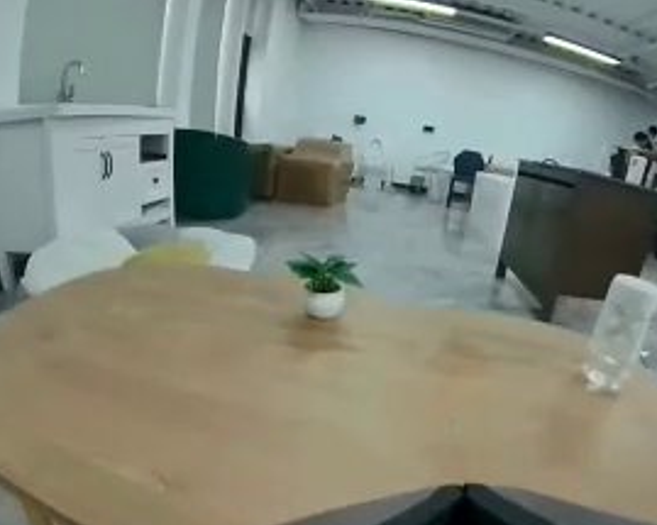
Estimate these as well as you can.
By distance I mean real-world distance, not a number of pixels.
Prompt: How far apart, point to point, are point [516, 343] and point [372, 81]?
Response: Roughly 5.25 meters

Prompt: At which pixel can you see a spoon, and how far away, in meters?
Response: There isn't a spoon in this view.

